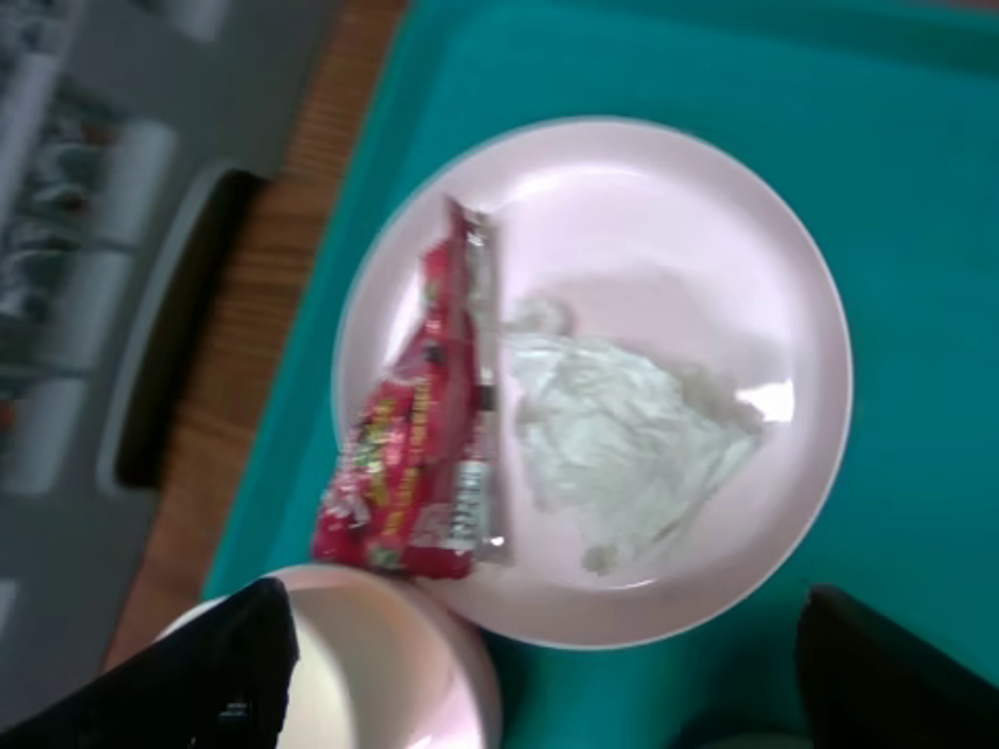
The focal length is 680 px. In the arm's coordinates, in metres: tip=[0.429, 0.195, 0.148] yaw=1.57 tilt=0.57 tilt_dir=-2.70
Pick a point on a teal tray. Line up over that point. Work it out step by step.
Teal tray: at (979, 144)
Going straight down, the gripper lands at: (652, 504)
Gap right in the picture ~ 0.110 m
Gap up in the picture ~ 0.122 m
Picture right, in the arm's axes = (cos(yaw), sin(yaw)) = (cos(1.57), sin(1.57)) = (0.001, 1.000)
Picture up, in the arm's axes = (-sin(yaw), cos(yaw)) = (-1.000, 0.001)
Move = gap right * picture right + gap up * picture up = 0.110 * (0.001, 1.000) + 0.122 * (-1.000, 0.001) = (-0.122, 0.110) m
Target = tip + move = (0.429, 0.195) + (-0.122, 0.110) = (0.307, 0.305) m
Length of the move = sqrt((-0.122)**2 + 0.110**2) = 0.164 m
Lined up to begin with (within 0.02 m)? 0.164 >= 0.02, so no
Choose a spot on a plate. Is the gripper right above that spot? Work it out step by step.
Plate: at (646, 231)
Going straight down, the gripper lands at: (652, 504)
Gap right in the picture ~ -0.002 m
Gap up in the picture ~ 0.098 m
Picture right, in the arm's axes = (cos(yaw), sin(yaw)) = (cos(1.57), sin(1.57)) = (0.001, 1.000)
Picture up, in the arm's axes = (-sin(yaw), cos(yaw)) = (-1.000, 0.001)
Move = gap right * picture right + gap up * picture up = -0.002 * (0.001, 1.000) + 0.098 * (-1.000, 0.001) = (-0.098, -0.002) m
Target = tip + move = (0.429, 0.195) + (-0.098, -0.002) = (0.331, 0.193) m
Length of the move = sqrt((-0.098)**2 + (-0.002)**2) = 0.098 m
Lined up (within 0.02 m)? 0.098 >= 0.02, so no
